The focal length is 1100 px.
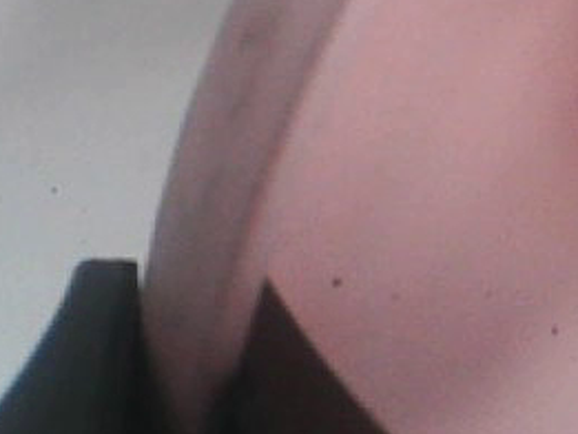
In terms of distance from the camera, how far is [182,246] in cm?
9.1

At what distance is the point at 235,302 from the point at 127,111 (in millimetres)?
137

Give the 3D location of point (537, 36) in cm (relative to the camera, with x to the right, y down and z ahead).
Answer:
(2.6, -1.9, 12.0)

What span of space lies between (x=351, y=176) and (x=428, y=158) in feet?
0.035

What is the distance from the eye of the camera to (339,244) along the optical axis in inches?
4.49

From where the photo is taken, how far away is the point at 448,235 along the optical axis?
12.4 centimetres

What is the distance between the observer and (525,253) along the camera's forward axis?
0.434 ft

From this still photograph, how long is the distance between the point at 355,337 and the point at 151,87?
0.112 metres

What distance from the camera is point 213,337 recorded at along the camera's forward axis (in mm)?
97

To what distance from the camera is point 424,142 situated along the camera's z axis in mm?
116

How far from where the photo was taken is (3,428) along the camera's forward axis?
8.4cm

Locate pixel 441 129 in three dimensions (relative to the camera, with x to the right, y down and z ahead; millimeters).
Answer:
(16, -9, 117)

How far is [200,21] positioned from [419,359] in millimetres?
112

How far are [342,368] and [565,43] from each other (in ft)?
0.140

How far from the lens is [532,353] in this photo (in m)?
0.139

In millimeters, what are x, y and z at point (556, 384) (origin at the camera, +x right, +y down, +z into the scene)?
(32, 19, 142)

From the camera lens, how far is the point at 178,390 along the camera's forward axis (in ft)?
0.306
